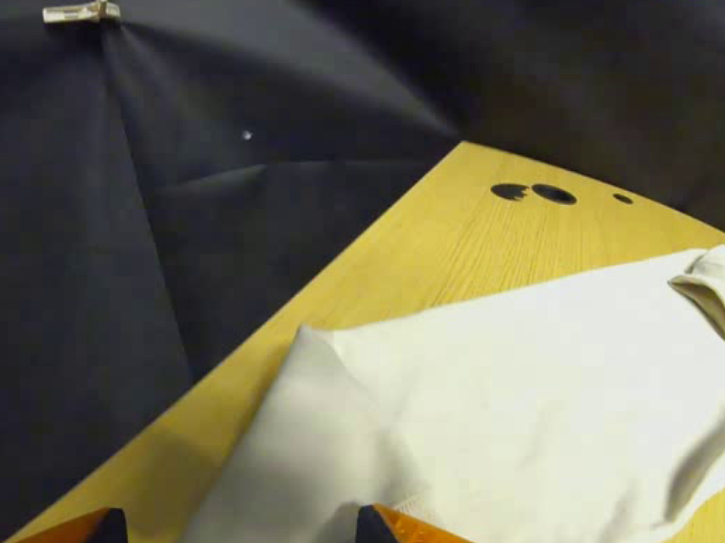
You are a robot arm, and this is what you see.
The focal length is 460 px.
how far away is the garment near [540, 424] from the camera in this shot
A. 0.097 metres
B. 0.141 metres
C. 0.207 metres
C. 0.207 metres
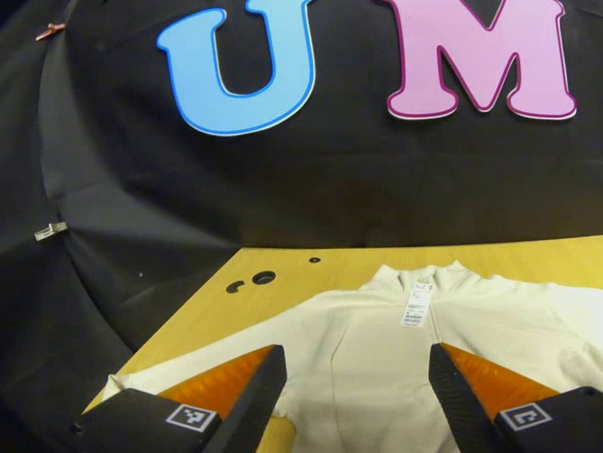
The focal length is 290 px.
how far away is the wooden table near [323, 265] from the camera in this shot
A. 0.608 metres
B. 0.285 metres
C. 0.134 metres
A. 0.608 metres
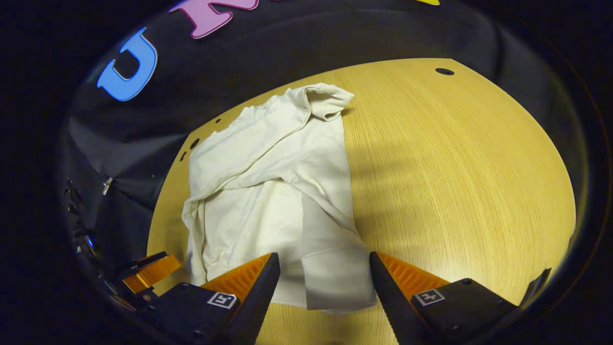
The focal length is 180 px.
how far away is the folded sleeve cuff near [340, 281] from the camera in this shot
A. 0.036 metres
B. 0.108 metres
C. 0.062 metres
B. 0.108 metres
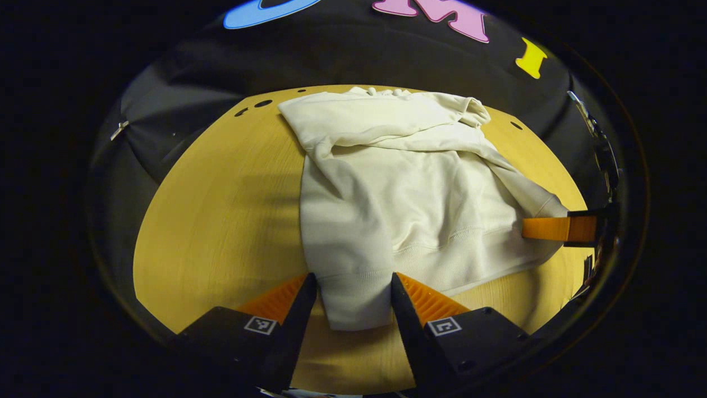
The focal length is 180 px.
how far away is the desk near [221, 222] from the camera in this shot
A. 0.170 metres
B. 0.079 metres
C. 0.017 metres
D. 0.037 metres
A. 0.170 metres
